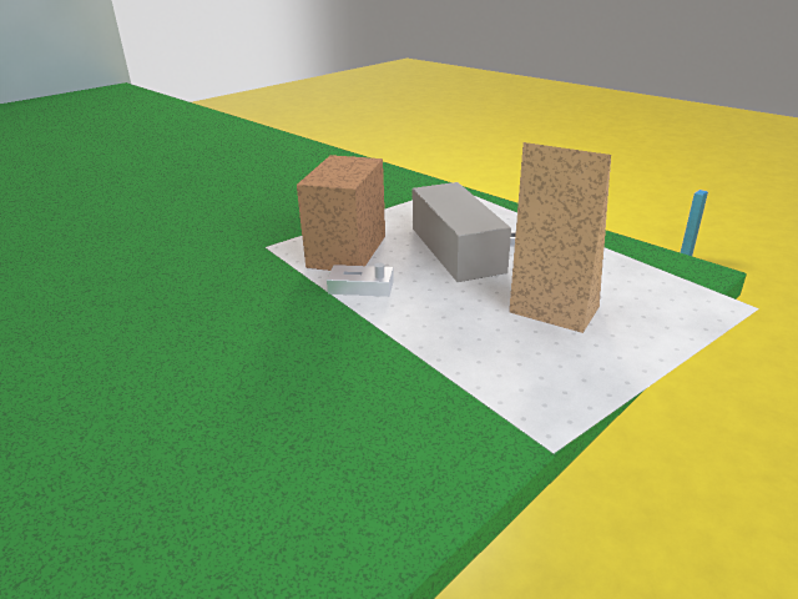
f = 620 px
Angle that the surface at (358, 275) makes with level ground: 2 degrees
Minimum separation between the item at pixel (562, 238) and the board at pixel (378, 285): 11.9 cm
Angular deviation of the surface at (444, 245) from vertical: 0 degrees
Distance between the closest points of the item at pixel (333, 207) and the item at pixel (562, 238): 16.7 cm
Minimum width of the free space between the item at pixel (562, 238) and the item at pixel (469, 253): 3.7 cm
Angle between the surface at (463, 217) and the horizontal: 0 degrees
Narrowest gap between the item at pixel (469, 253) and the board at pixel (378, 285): 6.0 cm
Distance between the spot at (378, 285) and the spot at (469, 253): 9.8 cm
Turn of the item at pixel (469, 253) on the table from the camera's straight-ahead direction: 17 degrees
